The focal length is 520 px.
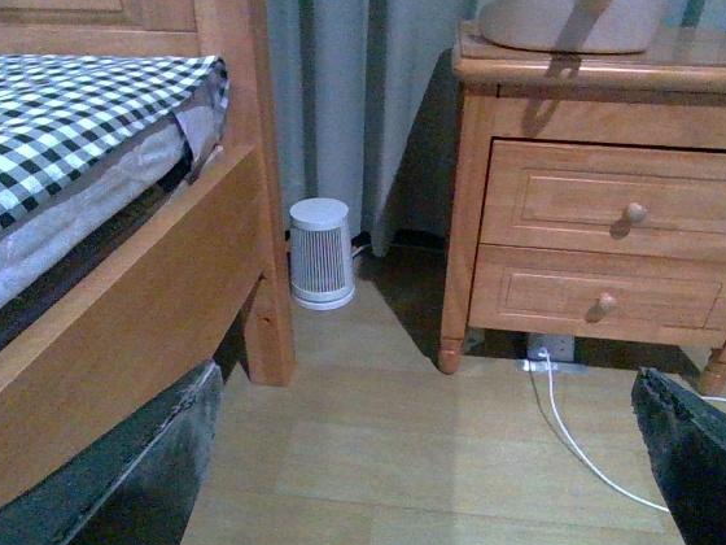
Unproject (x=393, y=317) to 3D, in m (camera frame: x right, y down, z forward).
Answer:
(0.058, 0.085, 0.982)

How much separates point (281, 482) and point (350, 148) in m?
0.604

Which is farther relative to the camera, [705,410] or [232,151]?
[232,151]

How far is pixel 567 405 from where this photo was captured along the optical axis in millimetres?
786

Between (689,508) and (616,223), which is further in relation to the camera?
(616,223)

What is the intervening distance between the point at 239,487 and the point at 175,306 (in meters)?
0.360

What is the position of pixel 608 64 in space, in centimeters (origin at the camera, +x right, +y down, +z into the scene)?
(27.3, -23.2, 56.3)

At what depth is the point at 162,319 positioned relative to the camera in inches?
16.07

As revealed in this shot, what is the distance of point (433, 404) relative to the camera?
79.9 cm

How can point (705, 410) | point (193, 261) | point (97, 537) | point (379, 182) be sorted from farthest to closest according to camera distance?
point (379, 182) > point (193, 261) > point (705, 410) > point (97, 537)

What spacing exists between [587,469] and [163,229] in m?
0.619

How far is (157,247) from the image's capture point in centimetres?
40.1

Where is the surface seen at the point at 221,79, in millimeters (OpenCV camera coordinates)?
(-148, -201, 543)

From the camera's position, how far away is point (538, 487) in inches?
26.52

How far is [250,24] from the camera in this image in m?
0.532

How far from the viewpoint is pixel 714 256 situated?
66.2cm

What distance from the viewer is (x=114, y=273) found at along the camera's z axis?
14.16 inches

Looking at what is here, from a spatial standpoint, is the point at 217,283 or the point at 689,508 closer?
the point at 689,508

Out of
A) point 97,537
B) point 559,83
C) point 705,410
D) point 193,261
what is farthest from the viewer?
point 559,83

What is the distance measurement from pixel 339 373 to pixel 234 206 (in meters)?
0.398

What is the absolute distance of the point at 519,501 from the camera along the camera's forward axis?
2.162ft

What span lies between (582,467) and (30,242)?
2.265ft

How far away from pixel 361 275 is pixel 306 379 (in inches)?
11.72
